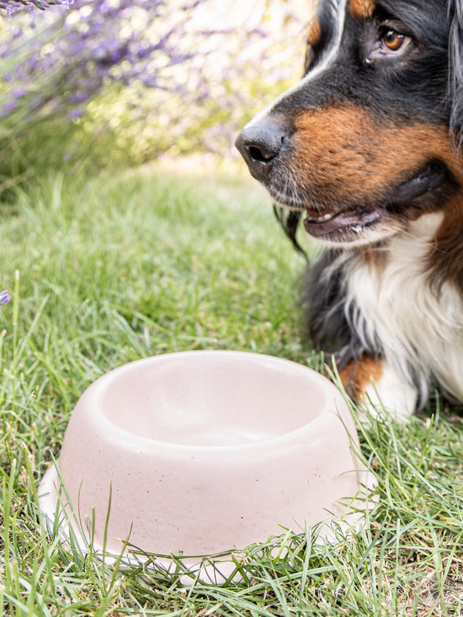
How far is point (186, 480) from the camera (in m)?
0.587
